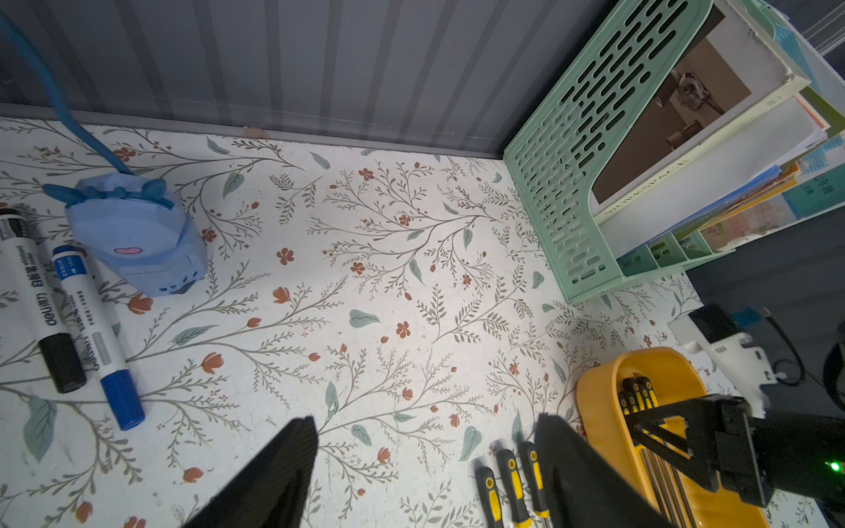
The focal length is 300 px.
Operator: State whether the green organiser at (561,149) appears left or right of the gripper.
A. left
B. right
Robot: B. right
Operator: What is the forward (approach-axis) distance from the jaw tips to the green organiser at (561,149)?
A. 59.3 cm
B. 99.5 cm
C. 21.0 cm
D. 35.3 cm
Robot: D. 35.3 cm
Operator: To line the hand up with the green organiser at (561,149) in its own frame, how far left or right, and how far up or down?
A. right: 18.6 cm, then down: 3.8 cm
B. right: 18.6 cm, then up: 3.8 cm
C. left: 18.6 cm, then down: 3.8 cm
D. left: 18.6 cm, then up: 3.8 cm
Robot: B. right: 18.6 cm, then up: 3.8 cm
